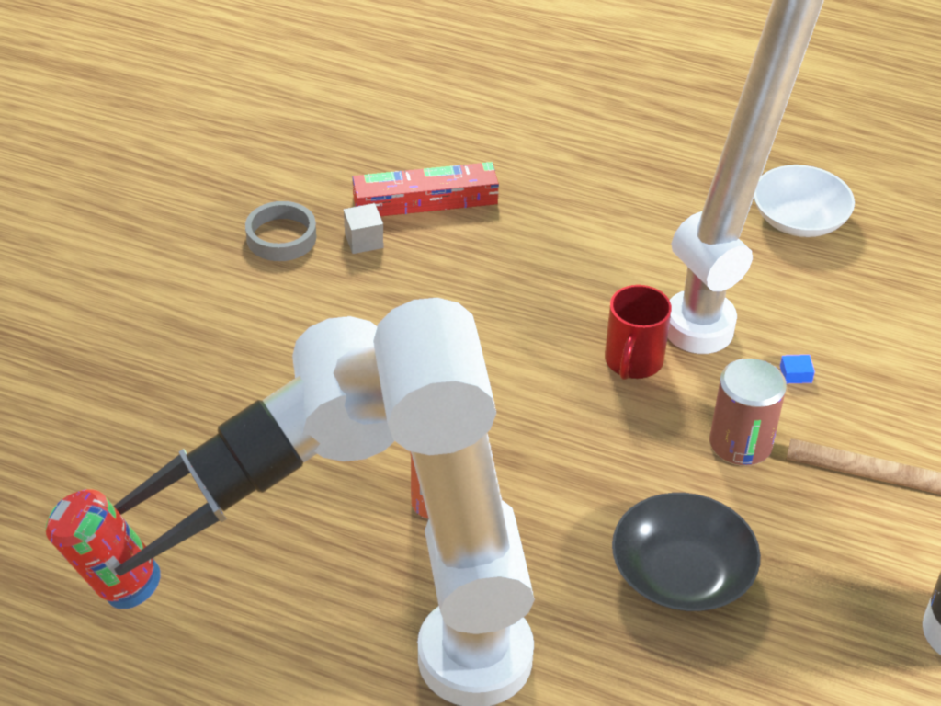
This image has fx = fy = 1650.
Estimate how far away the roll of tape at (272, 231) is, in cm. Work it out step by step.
Real span: about 9.1 cm
Edges: (245, 231), (315, 231)
Span in pixels = 315 - 245 = 70 px
Distance from the camera = focal length * real span / span in pixels = 1650 * 9.1 / 70 = 214.5 cm
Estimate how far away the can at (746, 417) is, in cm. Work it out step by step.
Real span: about 12.5 cm
Edges: (737, 465), (757, 360)
Span in pixels = sqrt((757 - 737)^2 + (465 - 360)^2) = 107 px
Distance from the camera = focal length * real span / span in pixels = 1650 * 12.5 / 107 = 192.8 cm
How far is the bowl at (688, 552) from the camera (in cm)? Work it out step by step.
Real span: about 15.8 cm
Edges: (613, 552), (759, 552)
Span in pixels = 759 - 613 = 146 px
Distance from the camera = focal length * real span / span in pixels = 1650 * 15.8 / 146 = 178.6 cm
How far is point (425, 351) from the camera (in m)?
1.356
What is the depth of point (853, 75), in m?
2.445
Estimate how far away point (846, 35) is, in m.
2.517
